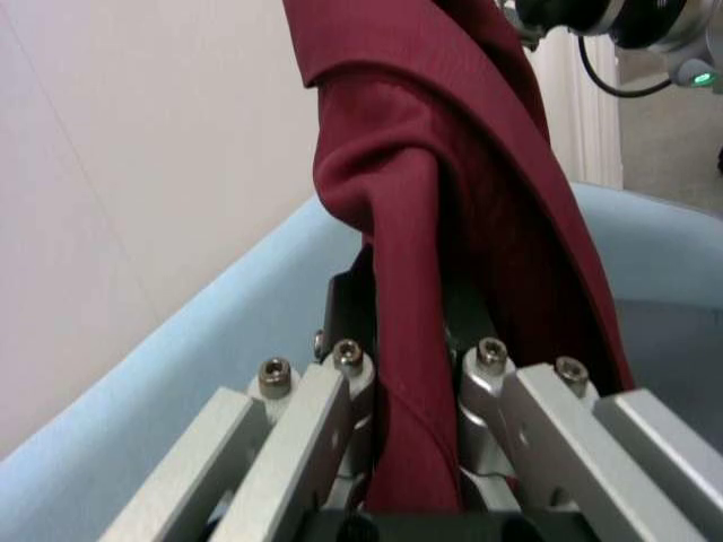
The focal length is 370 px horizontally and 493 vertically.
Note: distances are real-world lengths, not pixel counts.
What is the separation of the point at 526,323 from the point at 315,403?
0.311 ft

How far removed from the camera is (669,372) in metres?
0.57

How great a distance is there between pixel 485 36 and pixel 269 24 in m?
0.83

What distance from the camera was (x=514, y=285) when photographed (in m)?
0.14

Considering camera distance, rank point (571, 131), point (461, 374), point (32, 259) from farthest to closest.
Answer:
1. point (571, 131)
2. point (32, 259)
3. point (461, 374)

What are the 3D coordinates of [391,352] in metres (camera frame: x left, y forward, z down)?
(-0.009, 0.096, 0.016)

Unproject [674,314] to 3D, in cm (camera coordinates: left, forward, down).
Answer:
(-55.5, 63.8, 5.5)

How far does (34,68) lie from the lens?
0.55 meters

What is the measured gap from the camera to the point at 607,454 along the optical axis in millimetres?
67

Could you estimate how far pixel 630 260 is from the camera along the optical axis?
0.67 m

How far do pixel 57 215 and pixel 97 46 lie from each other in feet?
0.72

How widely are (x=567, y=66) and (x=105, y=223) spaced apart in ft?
3.86

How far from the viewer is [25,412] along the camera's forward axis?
52.3 centimetres

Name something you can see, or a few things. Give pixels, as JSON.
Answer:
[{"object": "garment", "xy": [453, 204]}]

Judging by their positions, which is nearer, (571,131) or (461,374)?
(461,374)

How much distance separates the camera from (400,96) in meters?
0.11

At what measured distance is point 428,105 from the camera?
11.1cm

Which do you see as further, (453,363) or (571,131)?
(571,131)
